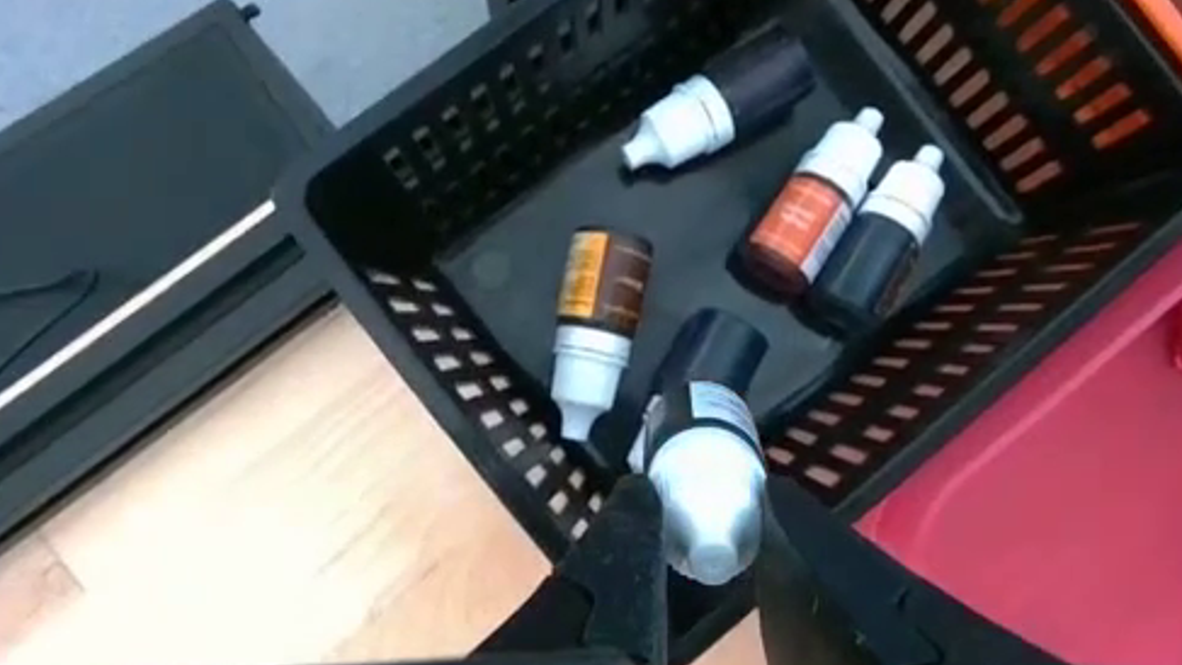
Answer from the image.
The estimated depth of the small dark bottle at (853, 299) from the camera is 0.180 m.
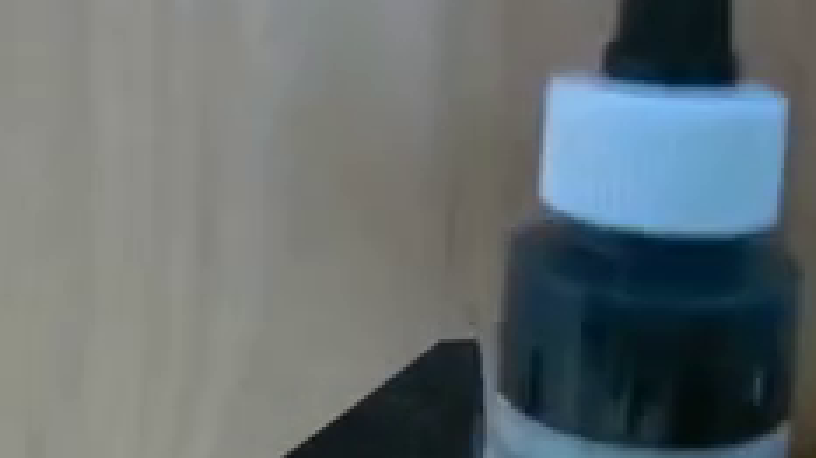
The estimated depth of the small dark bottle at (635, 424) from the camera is 0.121 m.
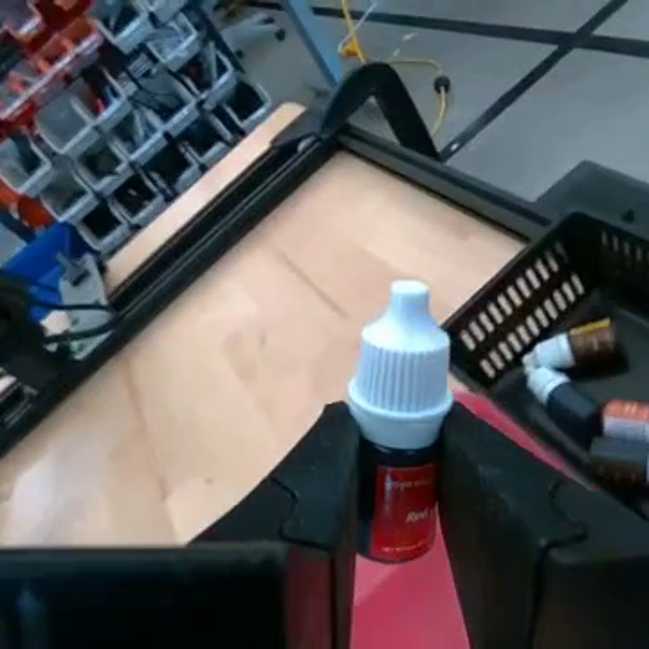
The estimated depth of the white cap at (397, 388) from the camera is 0.091 m.
